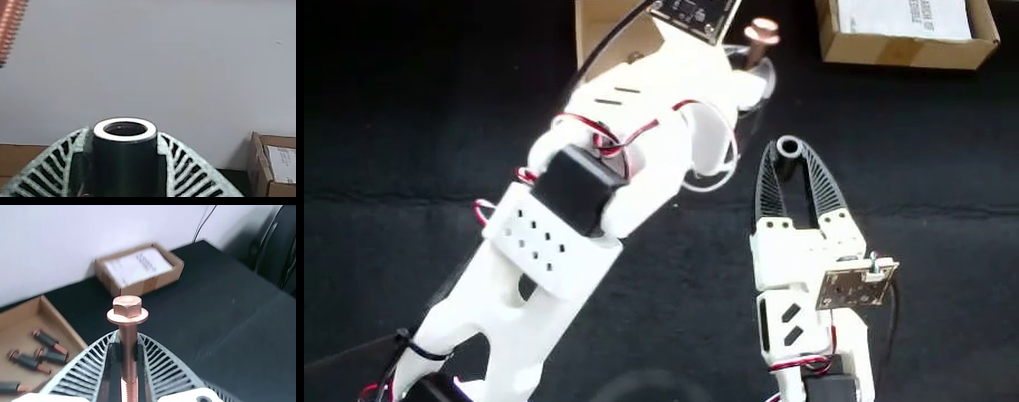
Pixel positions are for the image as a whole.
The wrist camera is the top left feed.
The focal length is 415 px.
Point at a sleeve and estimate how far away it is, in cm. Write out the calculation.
Position in the image: (123, 190)
Endpoints: (92, 185), (153, 187)
Size in the image = √((153 − 92)² + (187 − 185)²) = 61 px
True size ≈ 1.8 cm
Depth = focal length × true size / size in the image = 415 × 1.8 / 61 = 12.2 cm
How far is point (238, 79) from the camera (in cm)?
46.2
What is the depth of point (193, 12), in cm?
44.8
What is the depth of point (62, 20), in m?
0.467
